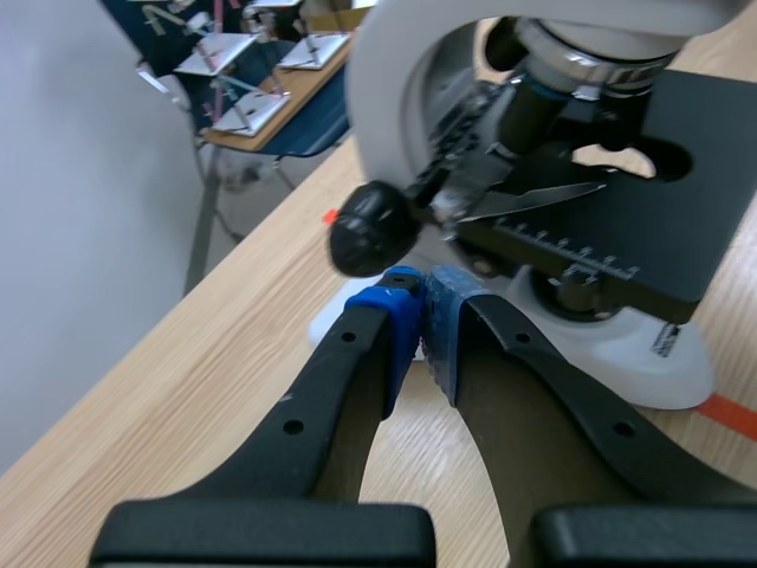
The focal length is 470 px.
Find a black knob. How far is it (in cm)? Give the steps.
Position in the image: (368, 228)
Edge pixels: (343, 204), (399, 260)
Size in the image = √((399 − 343)² + (260 − 204)²) = 79 px
True size ≈ 5.0 cm
Distance from the camera = focal length × true size / size in the image = 470 × 5.0 / 79 = 29.7 cm
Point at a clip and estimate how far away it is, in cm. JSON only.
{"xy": [521, 202], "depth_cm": 21.5}
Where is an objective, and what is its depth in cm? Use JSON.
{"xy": [538, 113], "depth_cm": 19.4}
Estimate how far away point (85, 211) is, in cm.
118.3
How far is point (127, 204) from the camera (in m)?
1.291
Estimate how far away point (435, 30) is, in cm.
19.9
